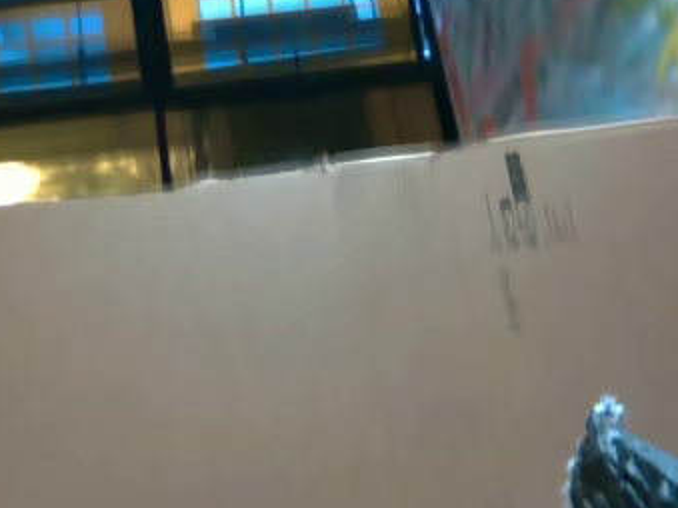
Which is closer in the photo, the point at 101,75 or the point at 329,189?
the point at 329,189

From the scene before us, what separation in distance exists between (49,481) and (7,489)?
0.047m

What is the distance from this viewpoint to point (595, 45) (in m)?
1.742

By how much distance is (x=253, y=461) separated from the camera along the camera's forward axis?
2.495 ft

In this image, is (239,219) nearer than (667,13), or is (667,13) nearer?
(239,219)

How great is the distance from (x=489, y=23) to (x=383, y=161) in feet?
5.354

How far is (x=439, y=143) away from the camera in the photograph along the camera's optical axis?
276.0 cm

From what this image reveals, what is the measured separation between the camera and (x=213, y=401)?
0.764 meters

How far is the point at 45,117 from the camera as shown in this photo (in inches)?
96.99

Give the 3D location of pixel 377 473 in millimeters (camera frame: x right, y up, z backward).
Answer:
(41, -255, -781)

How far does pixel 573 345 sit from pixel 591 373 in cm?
3.9

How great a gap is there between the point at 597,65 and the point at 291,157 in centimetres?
126.0

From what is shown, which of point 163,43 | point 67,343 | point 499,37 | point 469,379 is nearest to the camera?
point 67,343

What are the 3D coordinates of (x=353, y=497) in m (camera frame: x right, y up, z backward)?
(0.013, -0.280, -0.772)

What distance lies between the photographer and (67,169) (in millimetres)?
2454

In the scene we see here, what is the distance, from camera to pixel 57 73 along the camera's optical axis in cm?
249.3

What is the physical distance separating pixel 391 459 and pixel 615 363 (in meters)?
0.303

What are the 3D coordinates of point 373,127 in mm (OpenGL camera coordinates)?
(134, 531, -2728)

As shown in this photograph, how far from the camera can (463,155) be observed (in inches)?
34.20

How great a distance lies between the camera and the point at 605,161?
893 mm

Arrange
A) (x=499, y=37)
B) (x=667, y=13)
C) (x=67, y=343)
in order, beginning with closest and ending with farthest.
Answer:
(x=67, y=343)
(x=667, y=13)
(x=499, y=37)

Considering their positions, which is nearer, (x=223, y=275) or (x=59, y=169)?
(x=223, y=275)

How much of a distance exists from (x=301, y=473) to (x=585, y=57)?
57.45 inches
